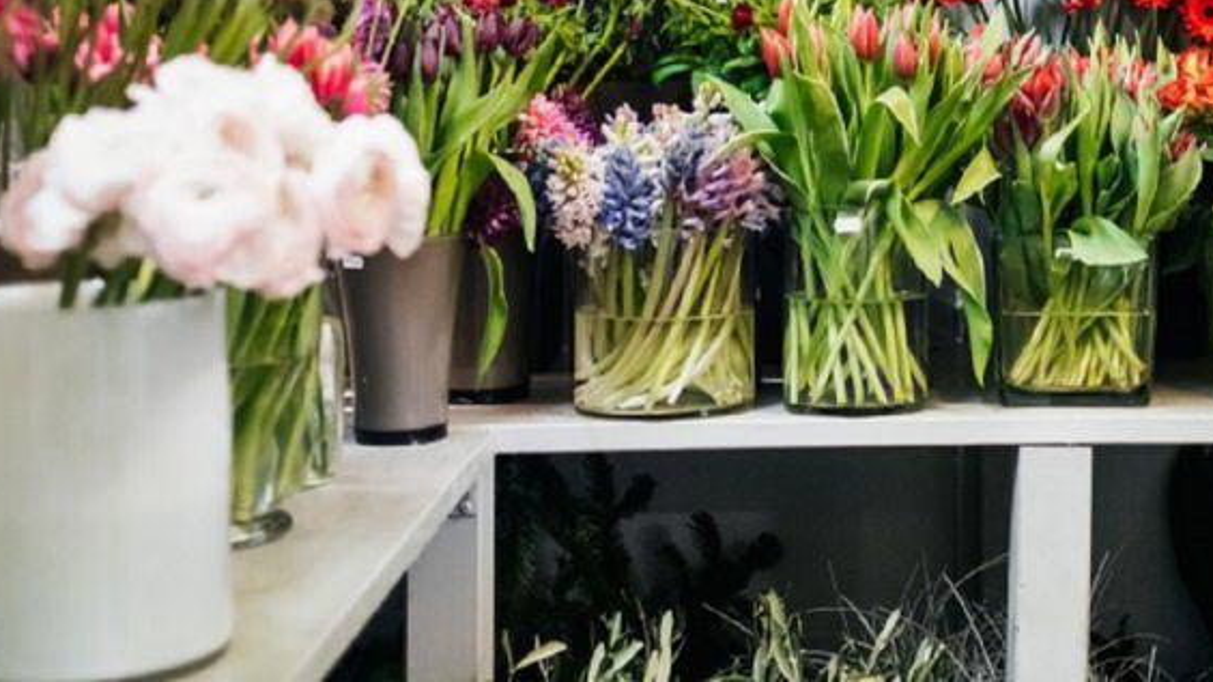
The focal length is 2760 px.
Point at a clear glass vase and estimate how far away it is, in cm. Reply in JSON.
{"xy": [278, 409], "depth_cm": 222.8}
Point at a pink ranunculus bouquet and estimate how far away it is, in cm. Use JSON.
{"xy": [213, 188], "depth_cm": 182.8}
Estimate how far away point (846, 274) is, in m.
2.70
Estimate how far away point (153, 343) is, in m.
1.89
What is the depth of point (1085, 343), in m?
2.76
